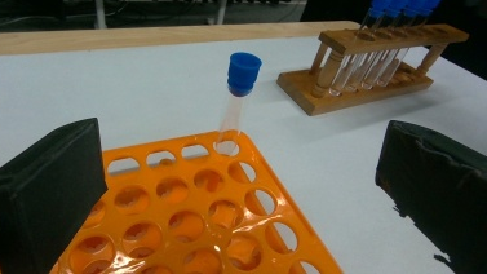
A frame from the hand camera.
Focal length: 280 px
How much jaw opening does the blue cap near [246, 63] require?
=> around 1.4 cm
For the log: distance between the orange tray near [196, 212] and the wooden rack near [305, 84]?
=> around 23.9 cm
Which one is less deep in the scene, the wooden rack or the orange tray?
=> the orange tray
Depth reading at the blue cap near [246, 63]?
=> around 14.3 cm
